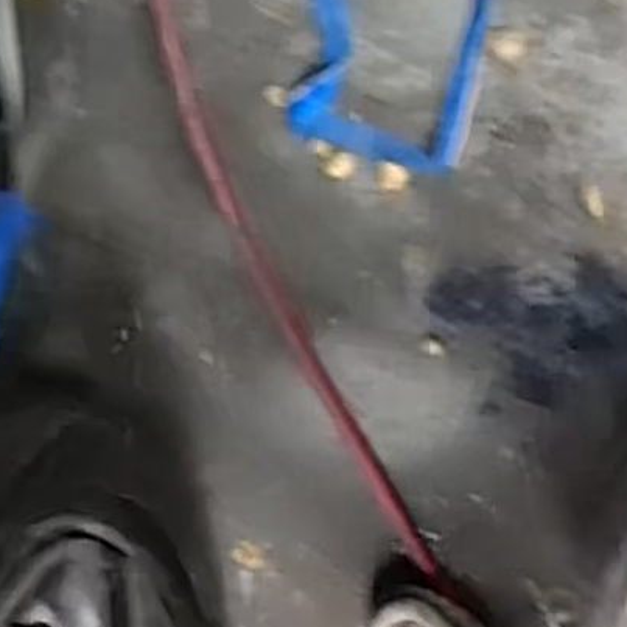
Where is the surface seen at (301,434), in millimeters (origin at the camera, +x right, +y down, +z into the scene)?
(-10, 104, 973)

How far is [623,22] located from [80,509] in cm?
57.2

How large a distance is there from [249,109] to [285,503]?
33.8 cm

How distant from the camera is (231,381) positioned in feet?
3.210

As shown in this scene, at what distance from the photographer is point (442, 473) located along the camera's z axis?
37.62 inches

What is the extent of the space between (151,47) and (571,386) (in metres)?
0.460

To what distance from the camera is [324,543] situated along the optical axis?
96.7cm

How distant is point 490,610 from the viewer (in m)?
0.943

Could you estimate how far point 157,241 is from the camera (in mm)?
972

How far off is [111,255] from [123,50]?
0.179 meters

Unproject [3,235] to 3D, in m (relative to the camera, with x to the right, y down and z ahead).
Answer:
(-0.164, -0.042, 0.602)

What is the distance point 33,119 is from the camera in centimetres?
99.4

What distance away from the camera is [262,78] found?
0.948 m

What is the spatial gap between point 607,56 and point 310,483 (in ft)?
1.435

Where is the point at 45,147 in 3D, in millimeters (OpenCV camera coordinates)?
(-234, -146, 989)

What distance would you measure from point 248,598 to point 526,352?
0.318 m

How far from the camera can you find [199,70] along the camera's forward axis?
952mm

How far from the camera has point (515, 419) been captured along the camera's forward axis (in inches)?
37.05
